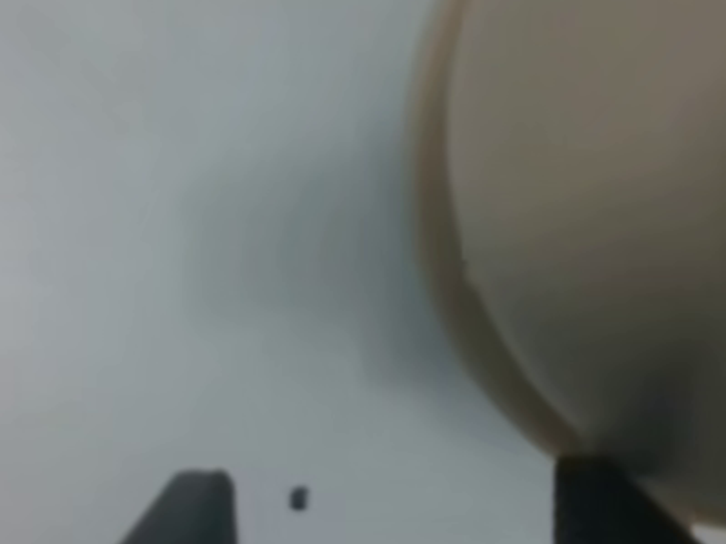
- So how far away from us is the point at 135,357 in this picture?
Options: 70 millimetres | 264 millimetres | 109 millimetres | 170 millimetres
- 170 millimetres
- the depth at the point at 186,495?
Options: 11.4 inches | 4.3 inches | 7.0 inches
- 4.3 inches
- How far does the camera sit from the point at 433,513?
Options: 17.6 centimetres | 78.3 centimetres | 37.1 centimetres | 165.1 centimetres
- 17.6 centimetres
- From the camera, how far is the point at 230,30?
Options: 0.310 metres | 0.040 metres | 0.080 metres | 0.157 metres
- 0.157 metres
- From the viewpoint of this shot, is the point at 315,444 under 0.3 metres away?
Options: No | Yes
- Yes
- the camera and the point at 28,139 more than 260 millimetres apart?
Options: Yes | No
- No
